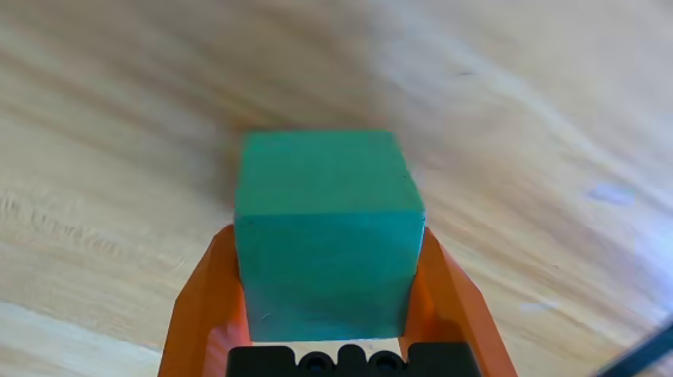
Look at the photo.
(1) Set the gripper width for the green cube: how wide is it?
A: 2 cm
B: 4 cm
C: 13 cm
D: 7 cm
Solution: B
